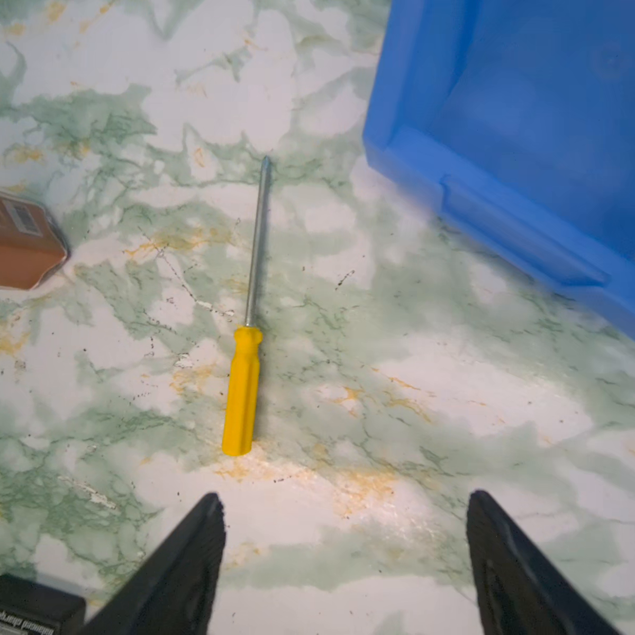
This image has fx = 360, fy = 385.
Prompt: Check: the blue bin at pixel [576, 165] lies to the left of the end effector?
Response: no

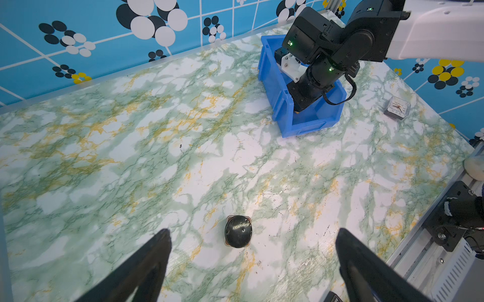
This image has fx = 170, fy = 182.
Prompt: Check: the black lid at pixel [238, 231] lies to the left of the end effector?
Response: yes

